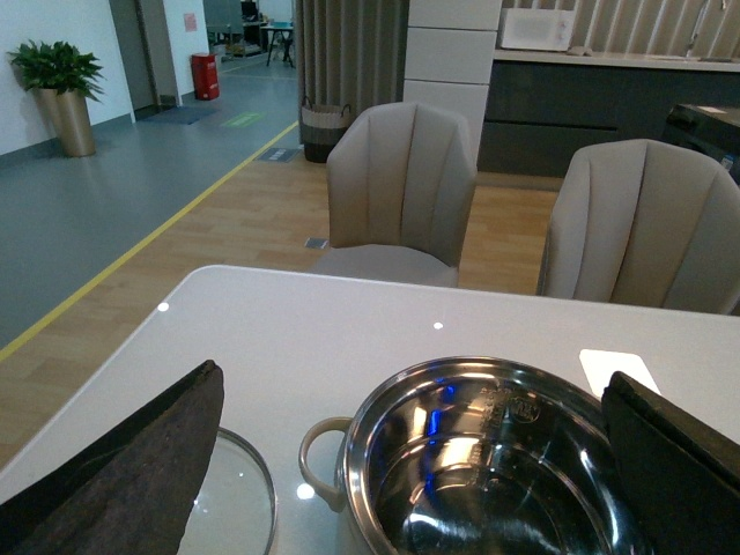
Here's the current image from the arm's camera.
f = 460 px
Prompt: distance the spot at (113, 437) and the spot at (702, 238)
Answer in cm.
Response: ~130 cm

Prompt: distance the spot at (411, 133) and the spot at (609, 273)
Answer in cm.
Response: ~68 cm

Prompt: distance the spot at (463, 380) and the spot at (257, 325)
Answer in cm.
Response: ~40 cm

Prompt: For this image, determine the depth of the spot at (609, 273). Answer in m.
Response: ~1.15 m

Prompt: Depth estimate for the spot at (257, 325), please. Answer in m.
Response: ~0.71 m

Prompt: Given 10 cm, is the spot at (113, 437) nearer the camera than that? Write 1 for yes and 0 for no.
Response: 1

